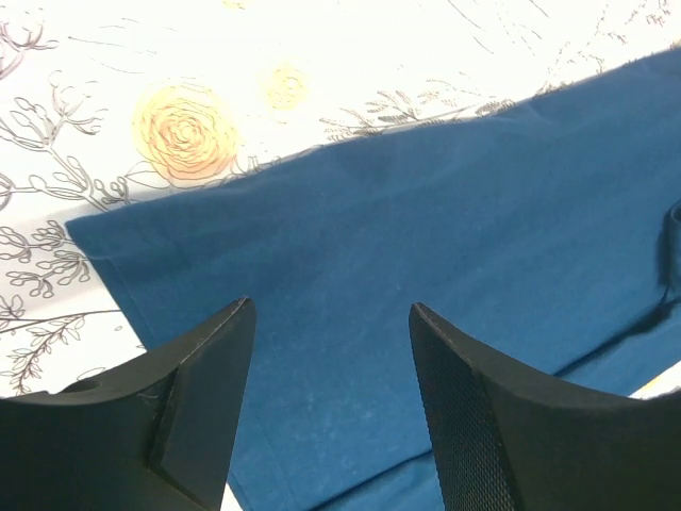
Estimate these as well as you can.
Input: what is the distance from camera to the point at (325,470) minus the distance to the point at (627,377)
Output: -12.3cm
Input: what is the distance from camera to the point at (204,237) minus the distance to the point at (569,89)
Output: -5.6cm
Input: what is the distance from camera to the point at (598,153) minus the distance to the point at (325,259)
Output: 5.4cm
